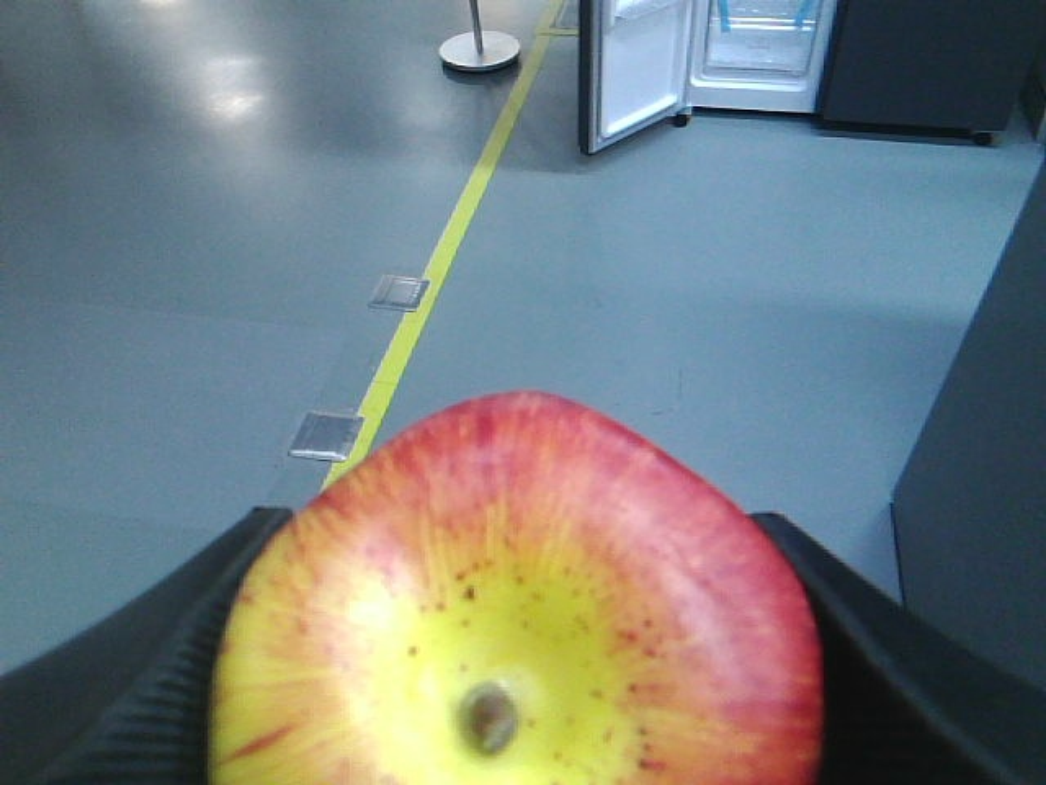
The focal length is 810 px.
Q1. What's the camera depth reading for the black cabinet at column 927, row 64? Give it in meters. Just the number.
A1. 2.128

